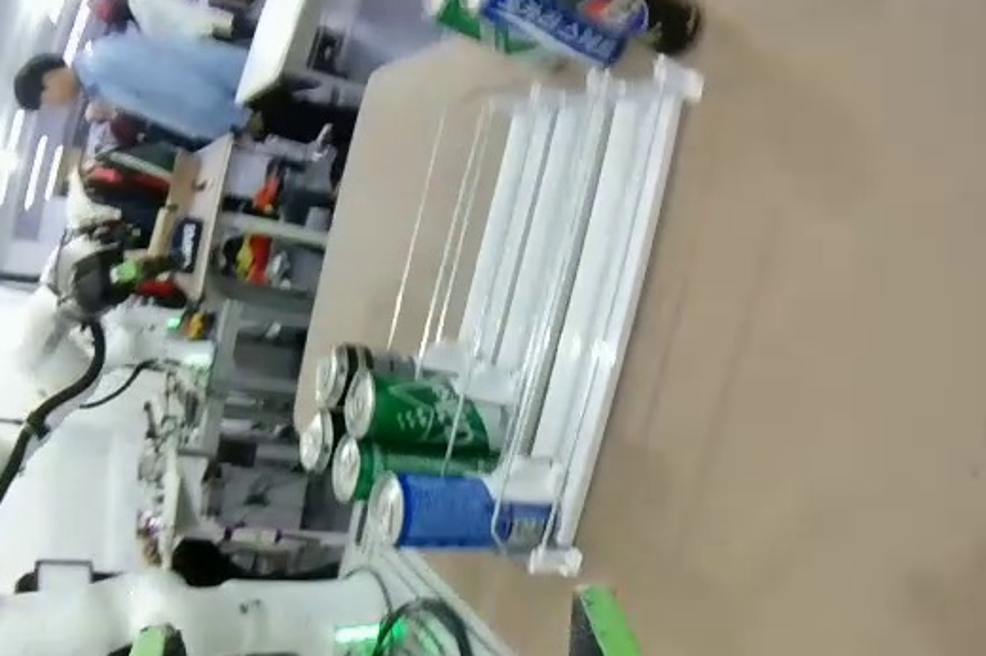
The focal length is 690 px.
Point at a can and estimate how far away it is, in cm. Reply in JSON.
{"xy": [418, 510], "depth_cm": 44.9}
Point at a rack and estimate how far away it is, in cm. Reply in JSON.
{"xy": [569, 209], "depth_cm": 53.8}
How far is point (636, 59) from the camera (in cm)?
48.0
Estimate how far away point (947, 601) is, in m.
0.258
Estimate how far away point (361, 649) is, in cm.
101.8
